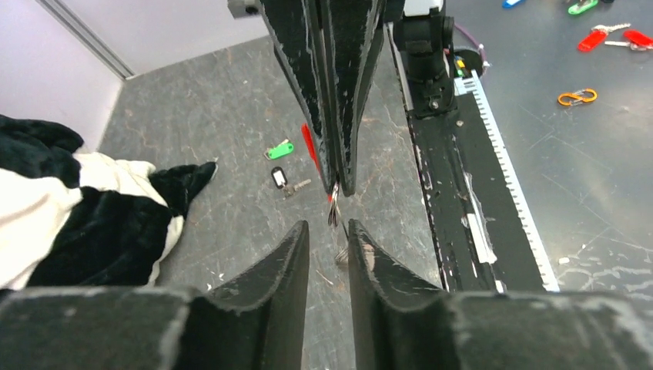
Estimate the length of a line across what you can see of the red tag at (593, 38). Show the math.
Physical size ≈ 5.0 cm
Edges: (580, 51), (603, 31)
Size in pixels = √((603 - 580)² + (51 - 31)²) = 30 px
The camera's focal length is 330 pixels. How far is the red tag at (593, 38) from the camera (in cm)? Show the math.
Depth = focal length · physical size / size in pixels = 330 · 5.0 / 30 = 55.0 cm
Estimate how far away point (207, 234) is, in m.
0.573
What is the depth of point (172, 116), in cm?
76.4
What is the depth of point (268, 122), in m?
0.665
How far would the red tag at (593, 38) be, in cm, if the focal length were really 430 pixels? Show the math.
Depth = focal length · physical size / size in pixels = 430 · 5.0 / 30 = 71.7 cm
